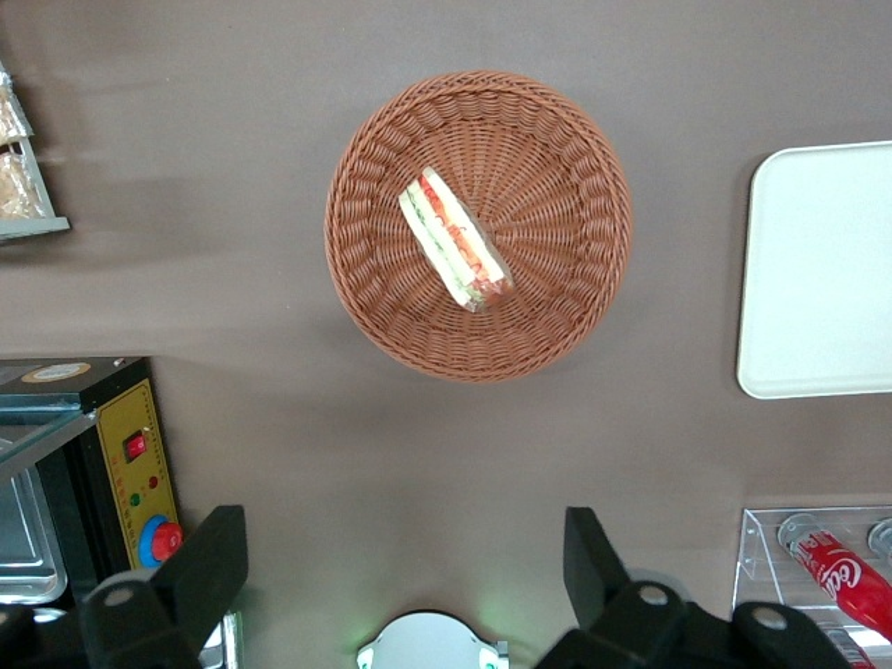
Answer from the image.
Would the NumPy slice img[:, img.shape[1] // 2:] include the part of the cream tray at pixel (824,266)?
yes
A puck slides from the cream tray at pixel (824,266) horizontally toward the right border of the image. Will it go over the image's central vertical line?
no
